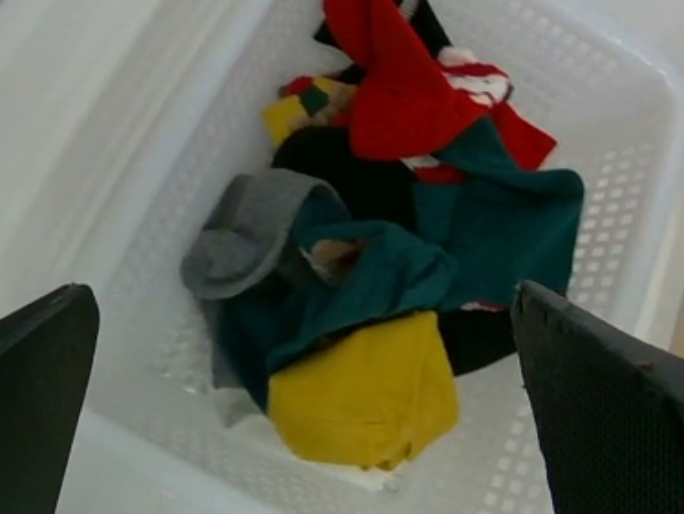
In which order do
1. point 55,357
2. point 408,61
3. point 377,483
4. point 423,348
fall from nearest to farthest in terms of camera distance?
point 55,357 < point 423,348 < point 408,61 < point 377,483

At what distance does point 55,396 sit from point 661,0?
61.6 centimetres

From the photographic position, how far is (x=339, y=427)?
1.237 ft

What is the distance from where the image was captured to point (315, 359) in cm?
37.6

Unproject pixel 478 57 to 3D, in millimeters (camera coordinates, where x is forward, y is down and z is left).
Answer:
(478, -134, -91)

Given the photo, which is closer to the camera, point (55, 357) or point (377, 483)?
point (55, 357)

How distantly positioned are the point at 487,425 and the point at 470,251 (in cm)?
10.6

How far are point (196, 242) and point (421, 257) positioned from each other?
136mm

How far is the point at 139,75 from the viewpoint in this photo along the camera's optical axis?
0.453 meters

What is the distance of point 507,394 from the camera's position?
0.431 meters

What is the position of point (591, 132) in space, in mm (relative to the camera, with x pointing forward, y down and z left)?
(484, -84, -166)

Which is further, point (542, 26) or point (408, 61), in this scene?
point (542, 26)

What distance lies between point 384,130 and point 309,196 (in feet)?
0.199

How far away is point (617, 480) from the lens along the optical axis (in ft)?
0.340

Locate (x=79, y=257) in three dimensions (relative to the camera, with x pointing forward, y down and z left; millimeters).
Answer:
(421, 0, 158)

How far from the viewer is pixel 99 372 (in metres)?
0.347

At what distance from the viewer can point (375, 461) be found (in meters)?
0.385

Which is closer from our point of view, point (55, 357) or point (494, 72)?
point (55, 357)

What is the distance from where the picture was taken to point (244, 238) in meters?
0.404

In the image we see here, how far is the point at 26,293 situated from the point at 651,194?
1.208ft

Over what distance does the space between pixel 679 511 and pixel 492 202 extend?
0.352 m

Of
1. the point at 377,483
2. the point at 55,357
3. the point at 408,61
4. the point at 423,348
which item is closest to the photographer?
the point at 55,357

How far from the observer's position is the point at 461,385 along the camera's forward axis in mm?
465
